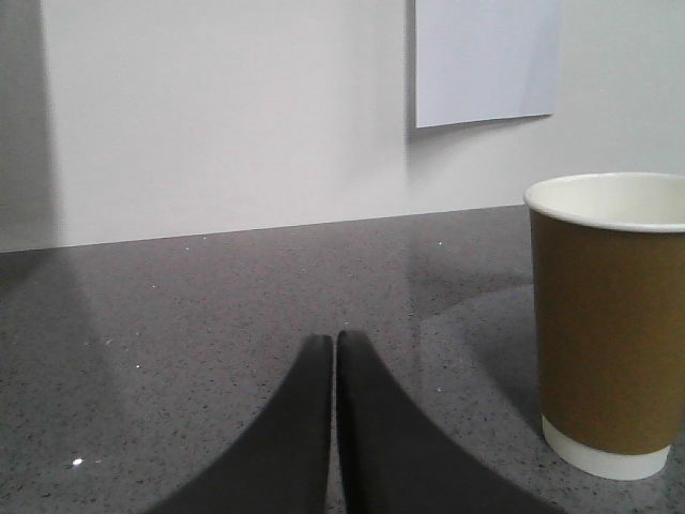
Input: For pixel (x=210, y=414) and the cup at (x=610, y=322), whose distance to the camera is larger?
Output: pixel (x=210, y=414)
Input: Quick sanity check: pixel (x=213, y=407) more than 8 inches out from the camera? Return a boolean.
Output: True
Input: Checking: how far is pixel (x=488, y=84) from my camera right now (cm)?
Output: 62
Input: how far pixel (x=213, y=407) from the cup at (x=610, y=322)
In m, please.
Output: 0.22
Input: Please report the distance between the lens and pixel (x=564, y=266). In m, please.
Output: 0.23
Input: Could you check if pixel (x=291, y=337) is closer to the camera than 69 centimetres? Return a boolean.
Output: True
